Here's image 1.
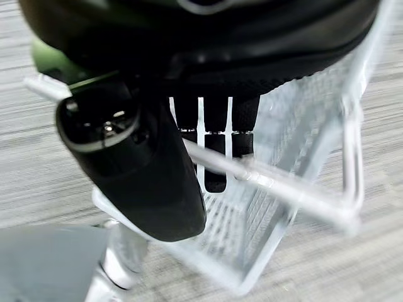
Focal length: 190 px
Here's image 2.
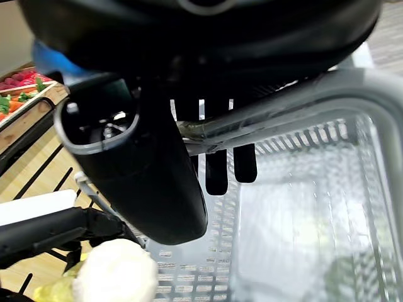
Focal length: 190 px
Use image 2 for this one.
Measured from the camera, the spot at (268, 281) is 29.8 cm away.
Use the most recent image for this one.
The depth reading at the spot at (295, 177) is 34.2 cm.
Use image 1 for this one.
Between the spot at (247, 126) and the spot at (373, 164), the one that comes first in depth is the spot at (247, 126).
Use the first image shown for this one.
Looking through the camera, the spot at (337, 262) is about 57.1 cm away.
